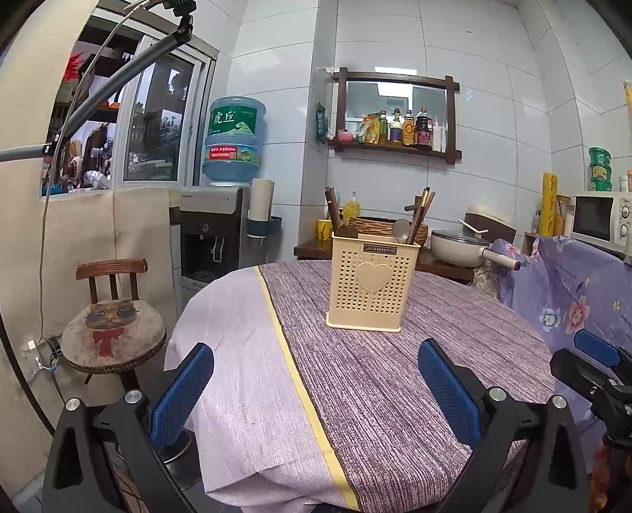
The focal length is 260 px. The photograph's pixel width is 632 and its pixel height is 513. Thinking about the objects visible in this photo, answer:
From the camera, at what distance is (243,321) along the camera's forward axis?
409 millimetres

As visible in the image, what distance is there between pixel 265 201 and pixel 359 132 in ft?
2.375

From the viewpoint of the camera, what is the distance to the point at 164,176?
3.177ft

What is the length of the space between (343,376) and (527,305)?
3.180 ft

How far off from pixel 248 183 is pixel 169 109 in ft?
1.817

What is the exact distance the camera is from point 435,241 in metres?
1.008

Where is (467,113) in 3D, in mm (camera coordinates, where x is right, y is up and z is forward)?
(902, 871, 1151)

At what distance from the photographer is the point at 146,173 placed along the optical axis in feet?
2.859

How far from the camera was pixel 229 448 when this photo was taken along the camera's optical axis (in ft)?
0.567

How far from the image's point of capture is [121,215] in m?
0.725

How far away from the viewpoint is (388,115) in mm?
1265

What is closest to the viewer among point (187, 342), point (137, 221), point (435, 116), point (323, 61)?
point (187, 342)

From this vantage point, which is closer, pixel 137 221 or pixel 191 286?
pixel 137 221

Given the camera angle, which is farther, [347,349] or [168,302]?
[168,302]

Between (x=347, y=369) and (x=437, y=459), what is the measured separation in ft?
0.557

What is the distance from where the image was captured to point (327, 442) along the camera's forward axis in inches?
7.36

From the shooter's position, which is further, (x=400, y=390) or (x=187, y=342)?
(x=187, y=342)

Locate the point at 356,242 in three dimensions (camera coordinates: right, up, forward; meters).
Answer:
(0.061, 0.021, 0.382)

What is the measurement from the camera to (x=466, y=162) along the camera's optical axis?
48.04 inches

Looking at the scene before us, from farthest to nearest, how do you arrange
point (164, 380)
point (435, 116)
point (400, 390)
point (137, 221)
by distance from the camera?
1. point (435, 116)
2. point (137, 221)
3. point (400, 390)
4. point (164, 380)

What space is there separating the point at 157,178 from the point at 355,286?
1016mm

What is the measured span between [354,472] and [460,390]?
6.33 inches

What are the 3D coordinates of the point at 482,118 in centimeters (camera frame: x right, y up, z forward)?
(100.0, 85.4, 112.2)
